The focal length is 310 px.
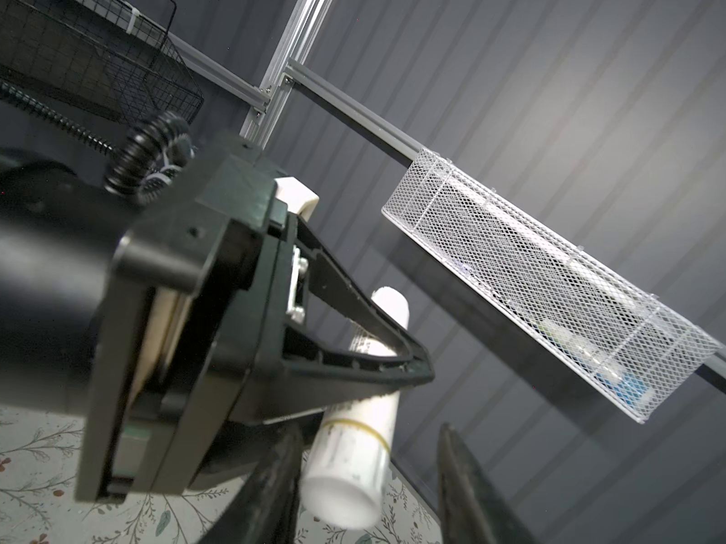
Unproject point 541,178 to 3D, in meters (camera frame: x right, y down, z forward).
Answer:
(0.278, -0.137, 0.465)

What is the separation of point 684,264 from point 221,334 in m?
0.555

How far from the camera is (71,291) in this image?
0.067 metres

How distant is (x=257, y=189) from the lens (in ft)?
0.261

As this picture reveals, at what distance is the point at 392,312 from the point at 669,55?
54.2 cm

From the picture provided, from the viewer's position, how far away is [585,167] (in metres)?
0.437

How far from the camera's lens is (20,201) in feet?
0.225

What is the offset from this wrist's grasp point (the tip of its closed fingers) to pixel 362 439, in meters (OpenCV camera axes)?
(-0.001, -0.001, -0.003)

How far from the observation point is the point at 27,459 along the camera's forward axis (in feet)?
1.030

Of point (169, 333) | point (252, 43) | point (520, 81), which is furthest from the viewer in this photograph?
point (252, 43)

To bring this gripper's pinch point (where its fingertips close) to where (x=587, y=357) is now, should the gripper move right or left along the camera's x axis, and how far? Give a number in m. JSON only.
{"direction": "right", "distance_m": 0.269}

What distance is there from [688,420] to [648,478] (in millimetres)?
93

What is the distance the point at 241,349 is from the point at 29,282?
4.5 centimetres

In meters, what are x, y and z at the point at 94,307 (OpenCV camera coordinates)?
(-0.058, 0.007, 0.068)

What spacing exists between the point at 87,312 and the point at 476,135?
22.00 inches

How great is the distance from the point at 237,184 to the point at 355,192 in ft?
1.861

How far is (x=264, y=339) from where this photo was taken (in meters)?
0.070

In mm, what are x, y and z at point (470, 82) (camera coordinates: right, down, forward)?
(185, -305, 513)

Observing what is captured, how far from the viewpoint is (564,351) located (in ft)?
1.133

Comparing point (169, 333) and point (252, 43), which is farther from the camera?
point (252, 43)

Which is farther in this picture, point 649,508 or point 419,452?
point 419,452

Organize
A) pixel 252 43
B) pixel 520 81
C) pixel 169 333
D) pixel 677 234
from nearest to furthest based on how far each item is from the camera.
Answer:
pixel 169 333 → pixel 677 234 → pixel 520 81 → pixel 252 43

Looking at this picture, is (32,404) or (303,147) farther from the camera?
(303,147)

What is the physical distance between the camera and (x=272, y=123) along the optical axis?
719mm

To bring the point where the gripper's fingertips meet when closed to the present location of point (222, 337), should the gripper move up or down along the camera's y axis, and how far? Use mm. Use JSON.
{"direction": "up", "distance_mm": 36}

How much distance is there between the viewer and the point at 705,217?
0.376 metres

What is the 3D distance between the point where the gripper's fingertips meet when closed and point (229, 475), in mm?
44
